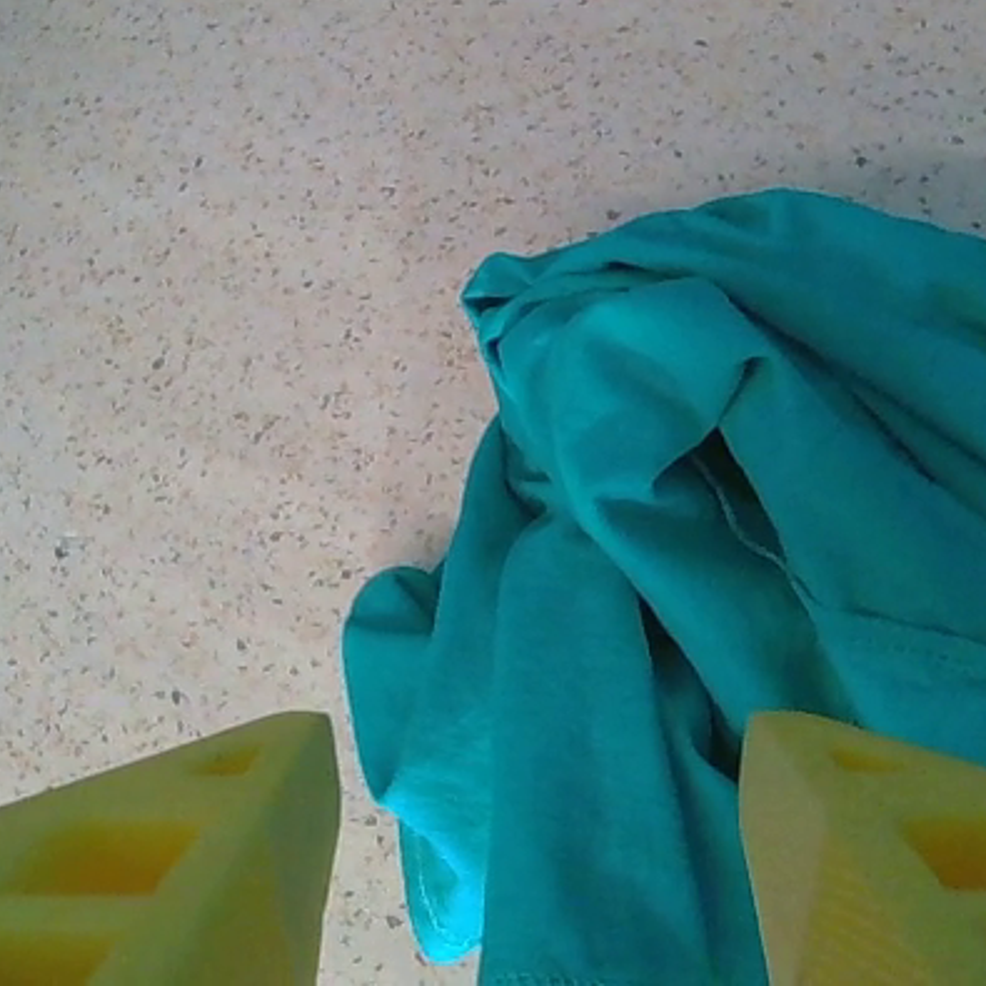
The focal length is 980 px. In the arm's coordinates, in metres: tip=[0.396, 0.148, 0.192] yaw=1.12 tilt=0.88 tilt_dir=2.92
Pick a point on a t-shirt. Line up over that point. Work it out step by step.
T-shirt: pixel (844, 540)
Spot straight below the gripper: (686, 776)
Error right in the picture ≈ 0.035 m
Error up in the picture ≈ 0.042 m
Picture right, in the arm's axes = (cos(yaw), sin(yaw)) = (cos(1.12), sin(1.12)) = (0.436, 0.900)
Picture up, in the arm's axes = (-sin(yaw), cos(yaw)) = (-0.900, 0.436)
Move = error right × picture right + error up × picture up = 0.035 × (0.436, 0.900) + 0.042 × (-0.900, 0.436) = (-0.023, 0.050) m
Target = tip + move = (0.396, 0.148) + (-0.023, 0.050) = (0.373, 0.198) m
Length of the move = √((-0.023)² + 0.050²) = 0.055 m
Lined up already (within 0.02 m)? 0.055 ≥ 0.02, so no
